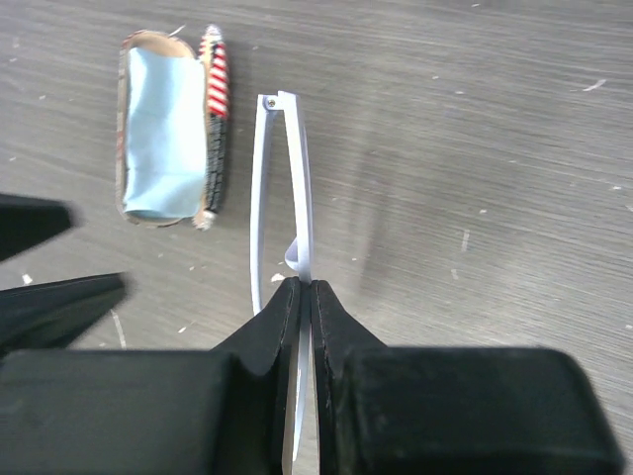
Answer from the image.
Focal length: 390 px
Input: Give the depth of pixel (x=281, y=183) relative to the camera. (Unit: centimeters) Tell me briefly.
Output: The z-distance from the camera to pixel (x=281, y=183) is 32.7 cm.
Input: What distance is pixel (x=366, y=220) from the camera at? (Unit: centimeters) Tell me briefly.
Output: Pixel (x=366, y=220) is at a depth of 31.0 cm.
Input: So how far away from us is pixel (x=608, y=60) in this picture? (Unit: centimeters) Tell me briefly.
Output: The camera is separated from pixel (x=608, y=60) by 26.3 cm.
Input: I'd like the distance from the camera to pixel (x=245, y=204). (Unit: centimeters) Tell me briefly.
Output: The range from the camera to pixel (x=245, y=204) is 33.6 cm.
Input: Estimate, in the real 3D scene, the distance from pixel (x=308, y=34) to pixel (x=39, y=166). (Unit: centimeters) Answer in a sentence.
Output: Measured in 3D, the distance from pixel (x=308, y=34) to pixel (x=39, y=166) is 30.2 cm.
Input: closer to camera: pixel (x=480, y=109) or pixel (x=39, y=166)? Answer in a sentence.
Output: From the camera's viewpoint, the closer of pixel (x=480, y=109) and pixel (x=39, y=166) is pixel (x=480, y=109).
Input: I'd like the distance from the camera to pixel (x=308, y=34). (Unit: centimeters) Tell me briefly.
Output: The picture puts pixel (x=308, y=34) at a depth of 31.7 cm.
